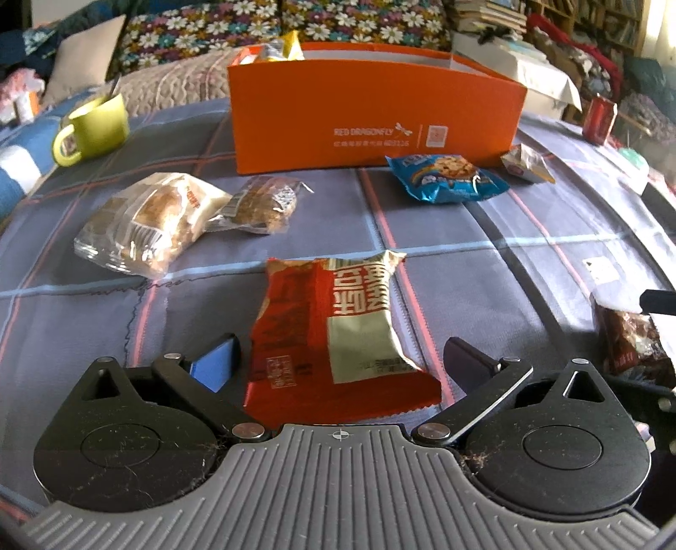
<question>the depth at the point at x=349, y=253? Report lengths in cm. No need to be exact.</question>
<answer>21 cm</answer>
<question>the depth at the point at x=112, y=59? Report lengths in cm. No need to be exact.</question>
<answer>86 cm</answer>
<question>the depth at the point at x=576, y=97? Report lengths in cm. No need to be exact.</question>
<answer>88 cm</answer>
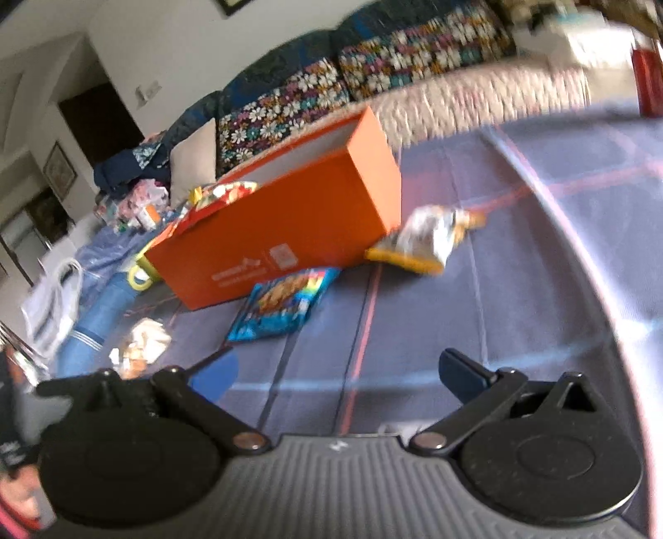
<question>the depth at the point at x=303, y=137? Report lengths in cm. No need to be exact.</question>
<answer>37 cm</answer>
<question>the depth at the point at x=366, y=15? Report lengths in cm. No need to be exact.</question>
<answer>108 cm</answer>
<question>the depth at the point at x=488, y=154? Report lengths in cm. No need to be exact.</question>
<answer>33 cm</answer>
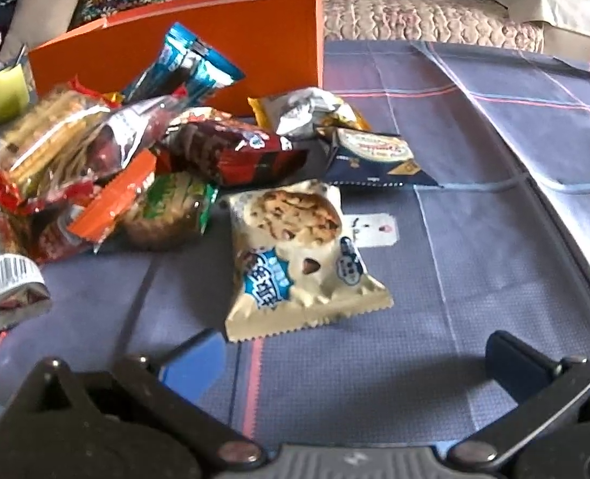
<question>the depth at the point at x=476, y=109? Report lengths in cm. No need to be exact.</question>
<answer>31 cm</answer>
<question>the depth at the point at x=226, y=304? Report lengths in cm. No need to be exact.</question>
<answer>18 cm</answer>
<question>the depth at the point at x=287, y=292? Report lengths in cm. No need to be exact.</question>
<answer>17 cm</answer>
